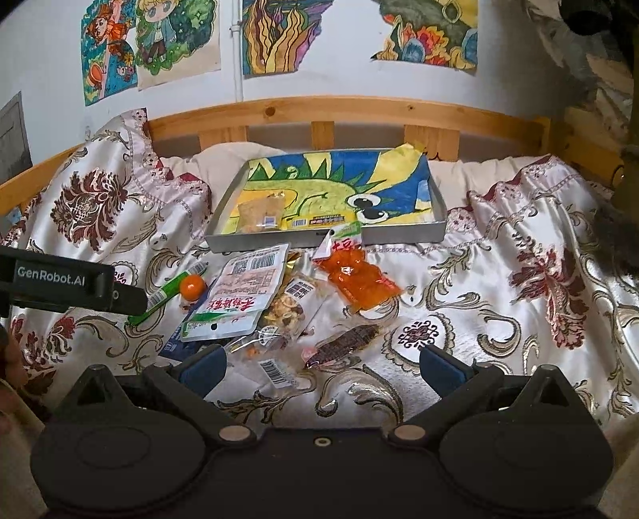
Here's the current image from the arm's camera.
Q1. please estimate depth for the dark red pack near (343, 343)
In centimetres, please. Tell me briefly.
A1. The dark red pack near (343, 343) sits 26.2cm from the camera.

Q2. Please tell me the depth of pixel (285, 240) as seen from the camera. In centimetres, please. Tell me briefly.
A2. Looking through the camera, pixel (285, 240) is about 41.4cm away.

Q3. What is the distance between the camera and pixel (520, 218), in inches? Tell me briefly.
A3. From the lens, pixel (520, 218) is about 14.5in away.

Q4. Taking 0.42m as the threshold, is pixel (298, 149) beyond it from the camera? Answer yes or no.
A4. yes

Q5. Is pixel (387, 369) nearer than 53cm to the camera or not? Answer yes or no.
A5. yes

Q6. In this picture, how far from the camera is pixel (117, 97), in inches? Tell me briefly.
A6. From the lens, pixel (117, 97) is about 22.9in away.

